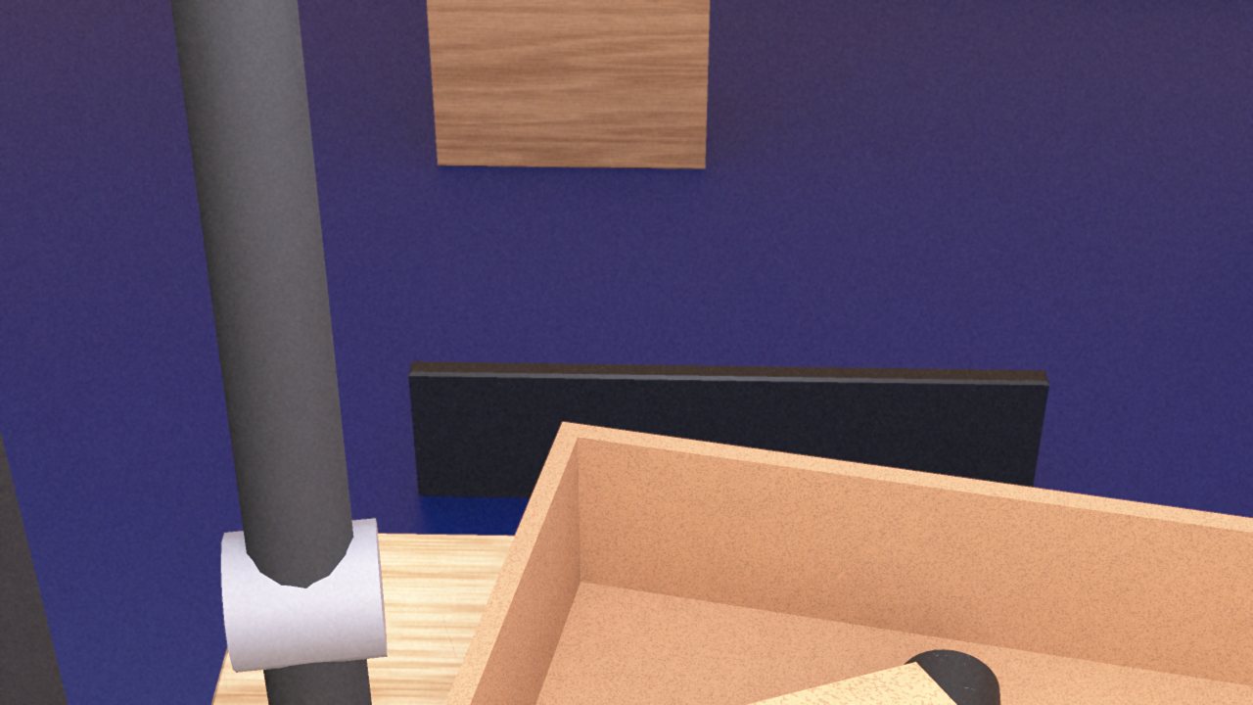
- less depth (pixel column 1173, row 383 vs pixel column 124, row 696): Pixel column 124, row 696.
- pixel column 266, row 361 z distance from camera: 0.82 metres.
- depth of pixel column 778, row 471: 1.11 metres.
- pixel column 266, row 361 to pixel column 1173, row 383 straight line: 2.15 metres.
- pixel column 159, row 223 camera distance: 3.11 metres.
